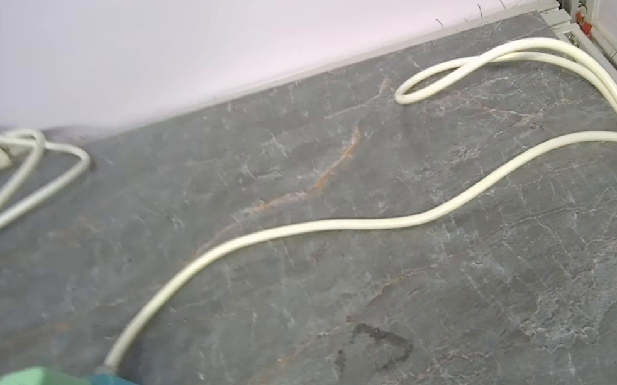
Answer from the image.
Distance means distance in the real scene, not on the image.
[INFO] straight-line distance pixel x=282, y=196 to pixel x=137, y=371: 151 millimeters
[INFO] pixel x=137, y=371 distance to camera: 329 millimeters
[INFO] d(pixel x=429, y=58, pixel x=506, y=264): 238 millimeters
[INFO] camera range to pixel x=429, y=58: 423 millimeters
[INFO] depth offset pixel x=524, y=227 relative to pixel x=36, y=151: -219 millimeters
